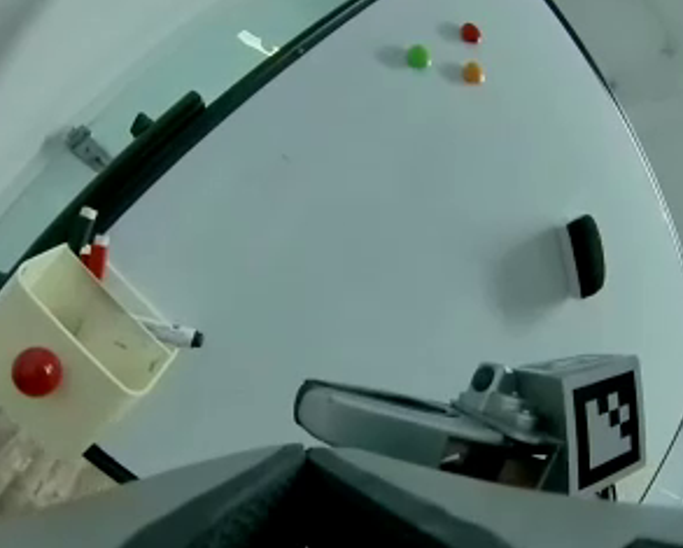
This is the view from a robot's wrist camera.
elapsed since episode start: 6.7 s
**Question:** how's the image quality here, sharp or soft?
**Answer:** Somewhat soft and low-res

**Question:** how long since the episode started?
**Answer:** It has been 6.7 s since the episode started.

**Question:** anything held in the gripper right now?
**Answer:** Nothing visible

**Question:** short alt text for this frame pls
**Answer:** Wrist camera view of a whiteboard

**Question:** In this picture, how far from the camera is the black eraser near (583, 257)? Round it.
**Answer:** From the viewpoint of this photo, the black eraser near (583, 257) is 0.44 m away.

**Question:** What's the distance to the surface at (215, 185) from the camera position? Round it.
**Answer:** The distance between the camera and the surface at (215, 185) comes out to 0.30 m.

